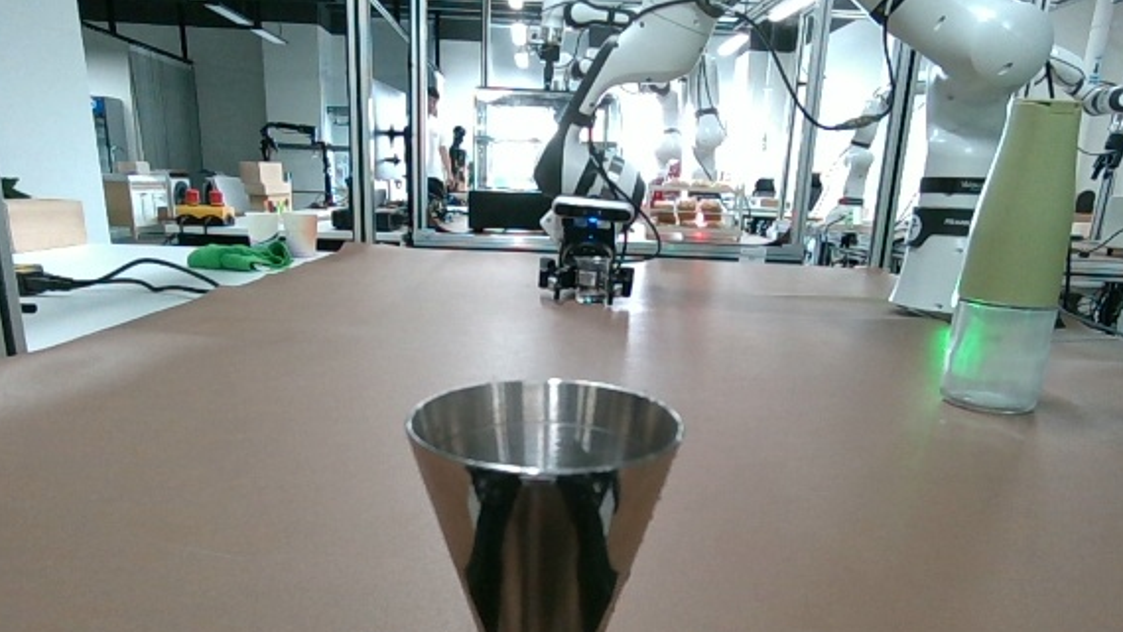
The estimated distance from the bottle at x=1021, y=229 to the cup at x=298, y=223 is 137 cm.
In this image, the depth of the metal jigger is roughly 11 cm.
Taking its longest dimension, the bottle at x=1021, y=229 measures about 23 cm.
